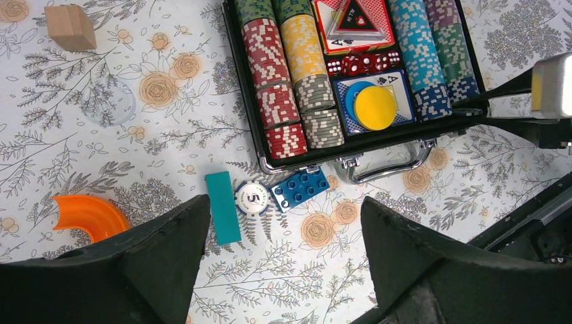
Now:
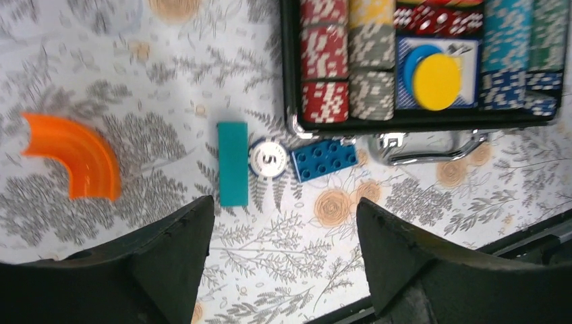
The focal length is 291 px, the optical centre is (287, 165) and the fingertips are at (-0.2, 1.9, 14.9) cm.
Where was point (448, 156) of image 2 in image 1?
[408, 166]
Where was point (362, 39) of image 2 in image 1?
[304, 89]
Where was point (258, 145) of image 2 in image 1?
[241, 188]
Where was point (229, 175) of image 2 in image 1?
[221, 217]
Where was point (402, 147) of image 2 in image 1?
[365, 166]
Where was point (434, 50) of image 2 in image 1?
[367, 85]
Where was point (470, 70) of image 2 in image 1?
[402, 93]
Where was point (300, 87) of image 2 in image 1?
[264, 134]
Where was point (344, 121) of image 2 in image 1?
[304, 153]
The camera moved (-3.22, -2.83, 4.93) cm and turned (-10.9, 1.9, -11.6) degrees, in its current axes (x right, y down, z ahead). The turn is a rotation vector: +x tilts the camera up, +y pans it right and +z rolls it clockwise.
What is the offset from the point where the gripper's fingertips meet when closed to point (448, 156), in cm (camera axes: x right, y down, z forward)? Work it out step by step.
Match in image 1: (408, 166)
Lens distortion: small
Without the rotation = (408, 166) rotated by (10.9, -1.9, 11.6) degrees = (401, 134)
Shift in x = 401 − 448 = -47 px
Pixels from centre = 401 − 287 = 114 px
Depth = (focal length × move right − pixels from centre × move ahead) / shift = (291 × (-3.22) − 114 × 4.93) / (-47) = (-937.02 − 562.02) / (-47) = -1499.04 / (-47) = 31.9 cm
Right of the camera ≈ 17.9 cm
Down from the camera ≈ -1.0 cm
Offset = (right, down, depth) − fingertips = (17.9, -1.0, 31.9) − (-0.2, 1.9, 14.9) = (18.1, -2.9, 17.0) cm
Between the fingers? no
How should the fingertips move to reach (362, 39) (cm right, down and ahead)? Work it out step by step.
Match in image 1: (304, 89)
Lens distortion: small
Without the rotation = (304, 89) rotated by (10.9, -1.9, 11.6) degrees = (317, 31)
Shift in x = 317 − 362 = -45 px
Pixels from centre = 317 − 287 = 30 px
Depth = (focal length × move right − pixels from centre × move ahead) / shift = (291 × (-3.22) − 30 × 4.93) / (-45) = (-937.02 − 147.9) / (-45) = -1084.92 / (-45) = 24.1 cm
Right of the camera = (x − centre x) × depth / focal length = (362 − 287) × 24.1 / 291 = 6.2 cm
Down from the camera = (y − centre y) × depth / focal length = (39 − 165) × 24.1 / 291 = -10.4 cm
Offset = (right, down, depth) − fingertips = (6.2, -10.4, 24.1) − (-0.2, 1.9, 14.9) = (6.4, -12.3, 9.2) cm
Between the fingers? no
